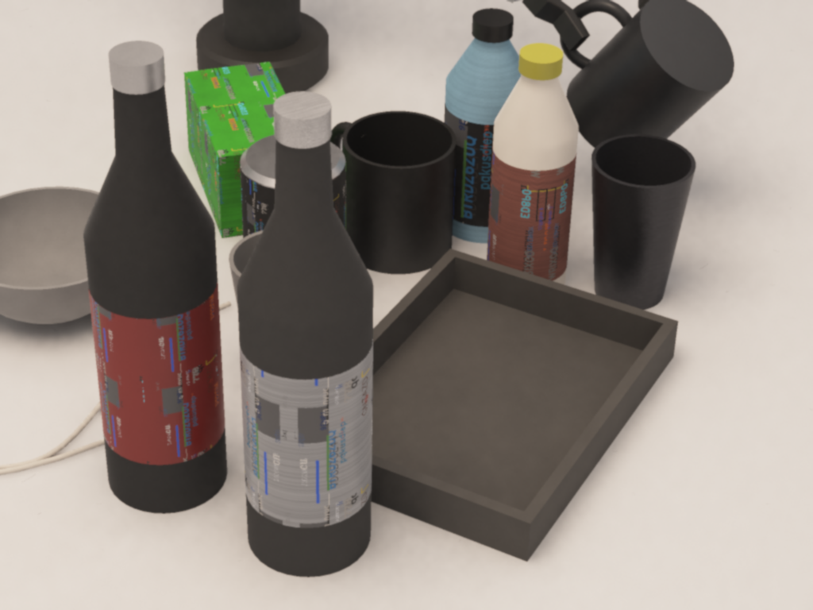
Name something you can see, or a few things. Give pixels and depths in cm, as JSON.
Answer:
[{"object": "mug", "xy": [398, 198], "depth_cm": 130.4}, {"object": "tray", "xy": [502, 397], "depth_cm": 122.1}]

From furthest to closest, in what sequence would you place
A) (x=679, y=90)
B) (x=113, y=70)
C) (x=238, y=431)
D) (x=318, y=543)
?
1. (x=679, y=90)
2. (x=238, y=431)
3. (x=318, y=543)
4. (x=113, y=70)

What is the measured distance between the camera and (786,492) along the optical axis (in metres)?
1.153

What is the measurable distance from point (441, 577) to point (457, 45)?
0.688 m

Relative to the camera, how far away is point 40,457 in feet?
3.807

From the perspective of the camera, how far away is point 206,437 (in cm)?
110.6

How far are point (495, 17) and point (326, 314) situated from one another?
407mm

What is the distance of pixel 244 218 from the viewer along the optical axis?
127.8 centimetres

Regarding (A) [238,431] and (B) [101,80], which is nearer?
(A) [238,431]

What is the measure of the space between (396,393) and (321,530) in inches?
7.17

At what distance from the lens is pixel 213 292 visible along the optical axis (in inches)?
41.75

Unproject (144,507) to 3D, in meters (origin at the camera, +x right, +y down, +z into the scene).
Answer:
(-0.163, 0.126, 1.124)

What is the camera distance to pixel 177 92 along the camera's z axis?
1.562 metres

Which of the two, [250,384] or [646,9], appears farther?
[646,9]

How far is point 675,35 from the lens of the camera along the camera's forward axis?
1.322 m

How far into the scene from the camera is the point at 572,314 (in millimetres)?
1281

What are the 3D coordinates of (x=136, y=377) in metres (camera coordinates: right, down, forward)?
(-0.159, 0.043, 1.063)

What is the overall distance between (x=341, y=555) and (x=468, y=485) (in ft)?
0.357
